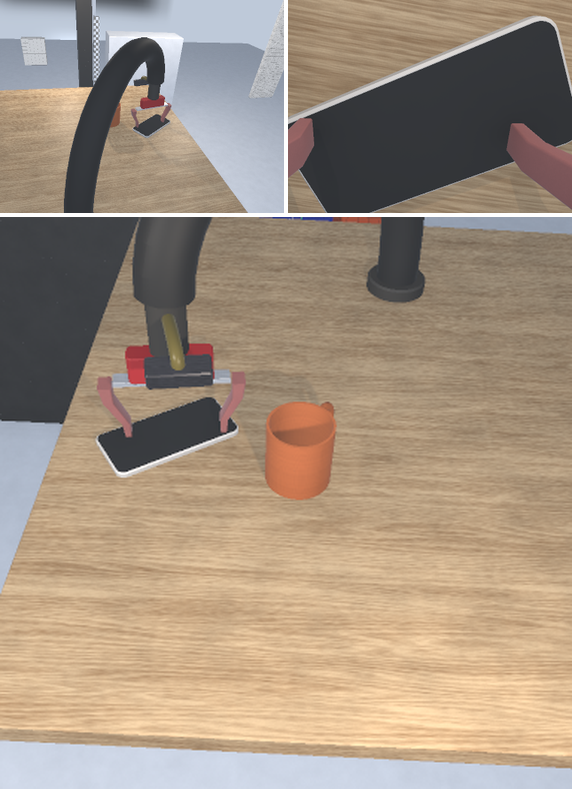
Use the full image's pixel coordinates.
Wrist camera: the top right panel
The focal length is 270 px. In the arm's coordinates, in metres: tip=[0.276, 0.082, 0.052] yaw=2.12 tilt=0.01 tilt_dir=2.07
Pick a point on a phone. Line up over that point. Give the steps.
Phone: pixel (438, 119)
Going straight down, the gripper lands at: (410, 130)
Error right in the image ≈ 0.015 m
Error up in the image ≈ 0.007 m
Image right, in the arm's axes = (cos(yaw), sin(yaw)) = (cos(2.12), sin(2.12)) = (-0.522, 0.853)
Image up, in the arm's axes = (-sin(yaw), cos(yaw)) = (-0.853, -0.522)
Move = error right × image right + error up × image up = 0.015 × (-0.522, 0.853) + 0.007 × (-0.853, -0.522) = (-0.014, 0.009) m
New position = tip + move = (0.276, 0.082) + (-0.014, 0.009) = (0.262, 0.091) m
Distance to move = √((-0.014)² + 0.009²) = 0.017 m
Lined up before moving (within 0.02 m)? 0.017 < 0.02, so yes
